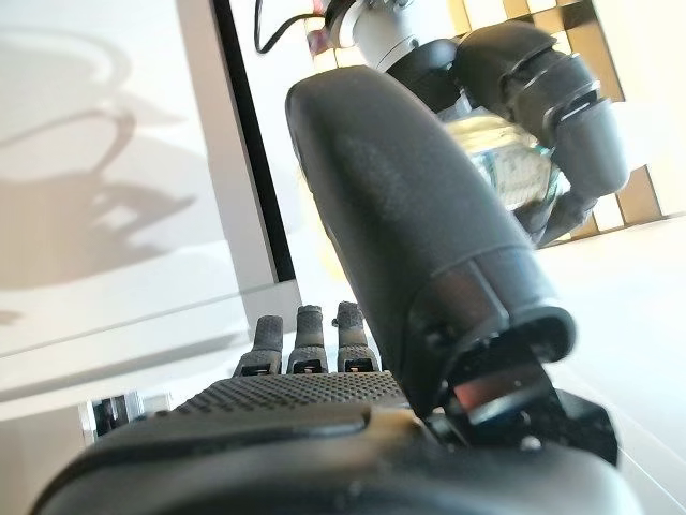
Q1. Along the viewing direction, how far away is pixel [580, 115], in centimeters?
A1. Approximately 12.6 cm.

Q2. Along the viewing direction, how far away is pixel [452, 88], in centimeters?
A2. Approximately 21.1 cm.

Q3. Along the viewing direction, how far away is pixel [432, 39], in centimeters?
A3. Approximately 21.0 cm.

Q4. Along the viewing direction, how far away is pixel [262, 46], in centimeters?
A4. Approximately 33.2 cm.

Q5. Along the viewing direction, how far away is pixel [58, 457], in centimeters?
A5. Approximately 41.7 cm.

Q6. Along the viewing direction, how far away is pixel [585, 97], in centimeters?
A6. Approximately 12.4 cm.

Q7. Tell me how far into the scene pixel [428, 58] sits, measured from the camera. Measure in centimeters.
A7. 20.9 cm or so.

